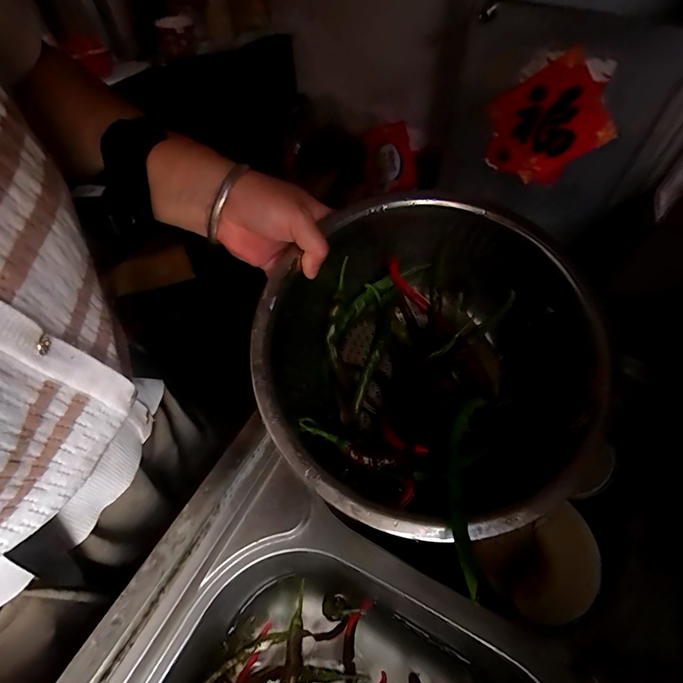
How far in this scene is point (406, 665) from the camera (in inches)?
15.59

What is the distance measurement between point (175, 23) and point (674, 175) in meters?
1.891

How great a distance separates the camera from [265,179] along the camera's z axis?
10.55 inches

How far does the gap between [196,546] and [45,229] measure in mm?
279

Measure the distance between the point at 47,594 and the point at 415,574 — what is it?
0.311 metres

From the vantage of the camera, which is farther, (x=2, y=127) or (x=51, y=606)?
(x=51, y=606)

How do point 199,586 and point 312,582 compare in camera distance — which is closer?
point 199,586

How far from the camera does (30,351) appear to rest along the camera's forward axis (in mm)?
192

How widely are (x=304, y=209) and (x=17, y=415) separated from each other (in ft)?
0.692

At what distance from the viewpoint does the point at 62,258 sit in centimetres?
21.2

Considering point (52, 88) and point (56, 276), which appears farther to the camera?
point (52, 88)

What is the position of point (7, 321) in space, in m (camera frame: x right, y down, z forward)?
(-0.161, -0.010, 0.179)

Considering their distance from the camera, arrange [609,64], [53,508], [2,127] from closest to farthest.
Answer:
[2,127], [53,508], [609,64]

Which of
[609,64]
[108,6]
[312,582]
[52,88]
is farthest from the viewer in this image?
[108,6]

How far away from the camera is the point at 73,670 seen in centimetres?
26.8

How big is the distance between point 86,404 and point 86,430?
0.058 ft

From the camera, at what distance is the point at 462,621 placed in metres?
0.321

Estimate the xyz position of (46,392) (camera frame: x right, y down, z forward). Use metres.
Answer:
(-0.166, 0.029, 0.209)

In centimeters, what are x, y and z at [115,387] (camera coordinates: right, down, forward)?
(-15.4, 3.1, 25.3)

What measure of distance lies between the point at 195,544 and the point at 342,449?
180mm

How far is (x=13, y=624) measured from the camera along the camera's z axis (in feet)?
0.980

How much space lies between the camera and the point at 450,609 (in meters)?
0.326

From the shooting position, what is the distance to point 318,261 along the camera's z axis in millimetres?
285
